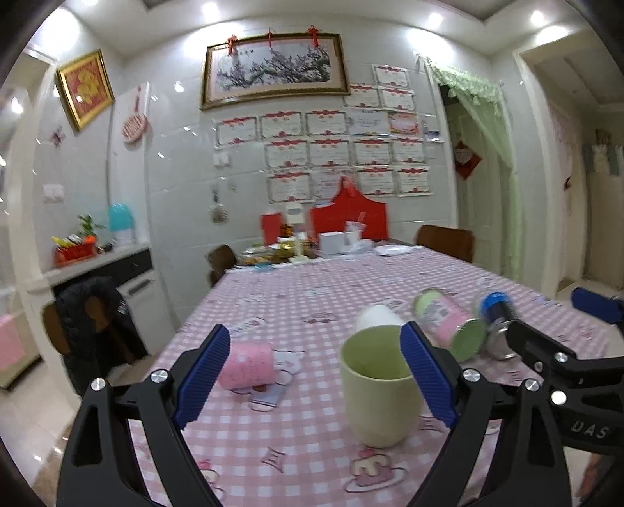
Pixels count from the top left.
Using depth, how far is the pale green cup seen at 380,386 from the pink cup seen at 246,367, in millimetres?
approx. 175mm
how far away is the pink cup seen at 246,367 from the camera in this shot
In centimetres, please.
approx. 25.8cm
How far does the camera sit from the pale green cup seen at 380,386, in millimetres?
approx. 142mm
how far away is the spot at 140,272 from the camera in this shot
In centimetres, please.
approx. 116.8cm
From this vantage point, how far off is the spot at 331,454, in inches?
approx. 6.7in
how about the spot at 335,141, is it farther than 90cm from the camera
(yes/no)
yes
